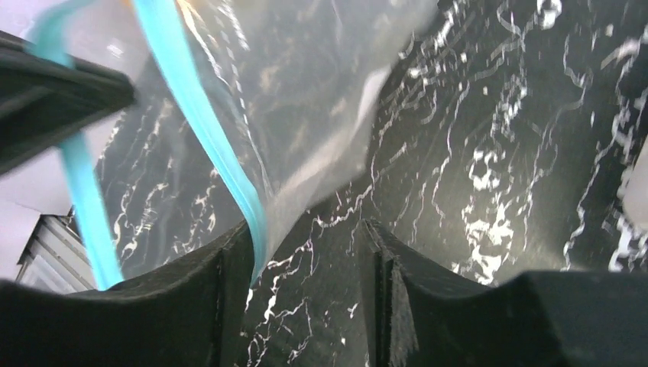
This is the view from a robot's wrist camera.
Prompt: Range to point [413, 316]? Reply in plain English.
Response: That's 0.070 m.

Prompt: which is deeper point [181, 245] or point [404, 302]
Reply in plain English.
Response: Looks like point [181, 245].

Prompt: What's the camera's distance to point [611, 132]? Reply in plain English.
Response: About 0.311 m from the camera.

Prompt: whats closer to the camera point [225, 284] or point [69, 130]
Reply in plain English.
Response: Point [225, 284] is nearer the lens.

